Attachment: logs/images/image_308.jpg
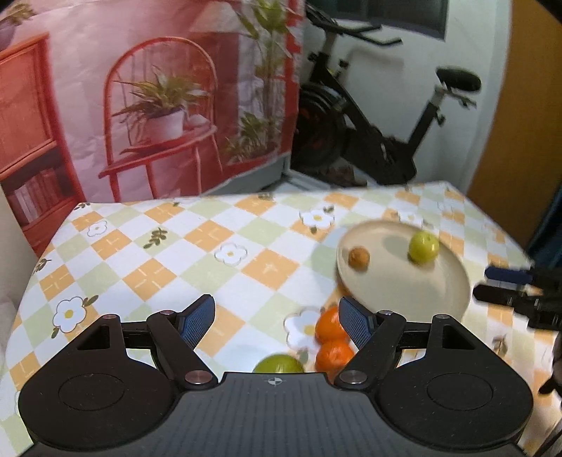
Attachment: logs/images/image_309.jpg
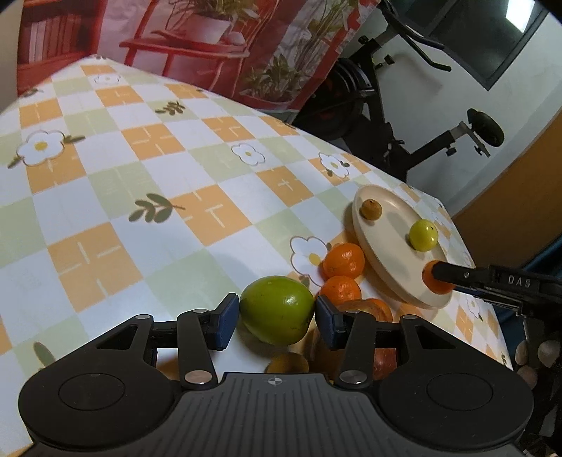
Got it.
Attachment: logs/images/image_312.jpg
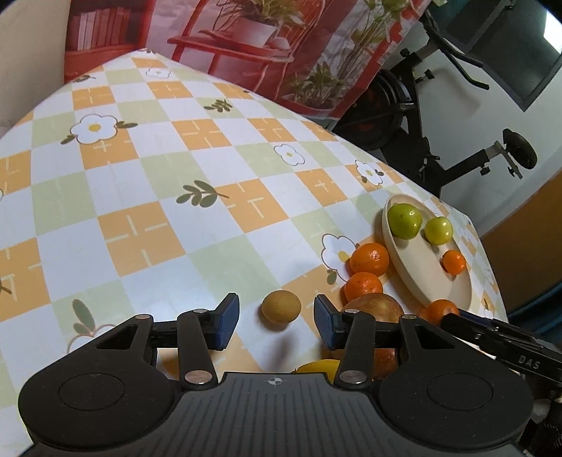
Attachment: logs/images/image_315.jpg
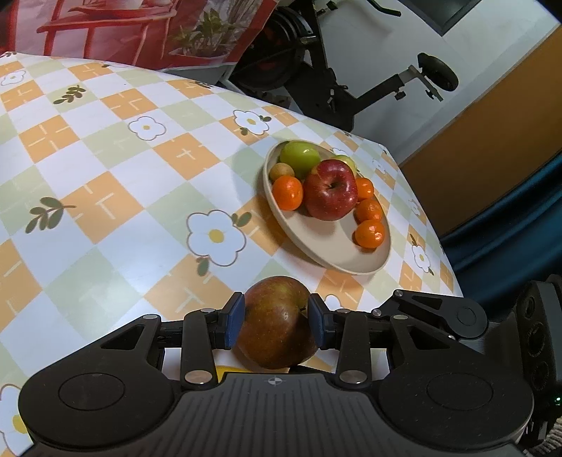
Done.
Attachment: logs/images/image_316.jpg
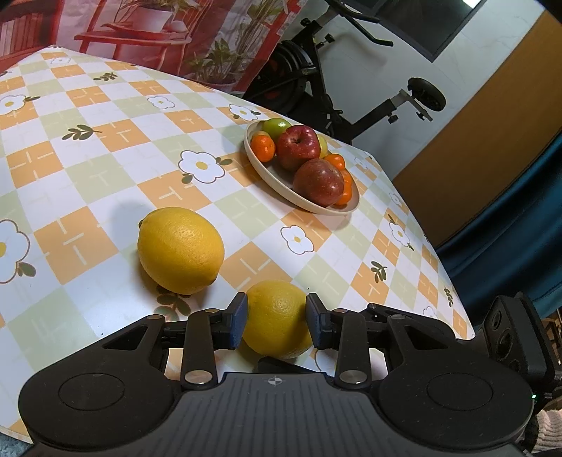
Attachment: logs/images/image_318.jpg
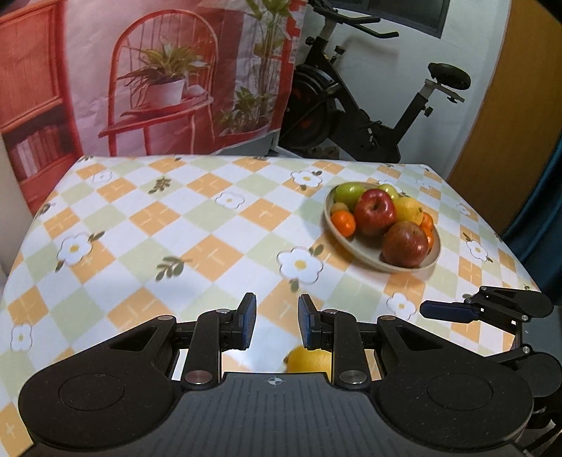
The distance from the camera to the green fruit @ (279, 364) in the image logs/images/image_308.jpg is 20 centimetres.
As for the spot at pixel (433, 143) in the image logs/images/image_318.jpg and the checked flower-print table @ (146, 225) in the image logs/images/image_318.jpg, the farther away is the spot at pixel (433, 143) in the image logs/images/image_318.jpg.
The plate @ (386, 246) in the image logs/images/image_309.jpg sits 32 centimetres from the camera.
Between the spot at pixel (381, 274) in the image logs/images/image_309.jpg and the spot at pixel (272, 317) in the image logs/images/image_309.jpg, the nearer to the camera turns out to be the spot at pixel (272, 317) in the image logs/images/image_309.jpg.
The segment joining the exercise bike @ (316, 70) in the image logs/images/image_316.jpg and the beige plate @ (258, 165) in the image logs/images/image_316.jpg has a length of 115 centimetres.
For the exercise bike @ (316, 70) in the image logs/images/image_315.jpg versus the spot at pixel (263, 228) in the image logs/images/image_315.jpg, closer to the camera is the spot at pixel (263, 228) in the image logs/images/image_315.jpg.
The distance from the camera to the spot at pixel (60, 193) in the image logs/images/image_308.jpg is 51 centimetres.
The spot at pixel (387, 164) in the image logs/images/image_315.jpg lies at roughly 55 centimetres from the camera.
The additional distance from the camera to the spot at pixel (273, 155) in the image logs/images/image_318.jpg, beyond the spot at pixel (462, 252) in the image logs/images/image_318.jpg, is 108 centimetres.
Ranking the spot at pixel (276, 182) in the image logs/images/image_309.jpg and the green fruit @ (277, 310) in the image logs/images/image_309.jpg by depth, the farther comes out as the spot at pixel (276, 182) in the image logs/images/image_309.jpg.
